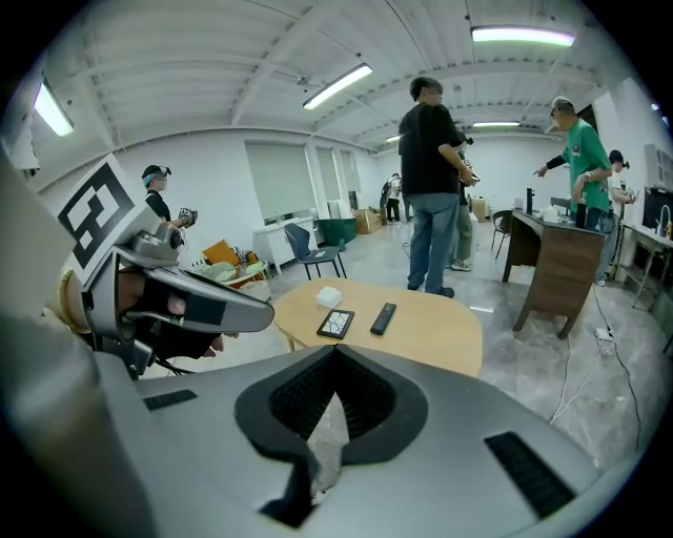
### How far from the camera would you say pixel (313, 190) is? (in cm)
369.5 centimeters

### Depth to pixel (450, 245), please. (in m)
1.079 meters

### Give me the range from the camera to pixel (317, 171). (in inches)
138.7 inches

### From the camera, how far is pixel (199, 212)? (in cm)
191.7 centimeters

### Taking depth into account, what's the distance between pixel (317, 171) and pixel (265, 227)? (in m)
2.059 meters

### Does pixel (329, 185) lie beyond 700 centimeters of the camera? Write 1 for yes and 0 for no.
0

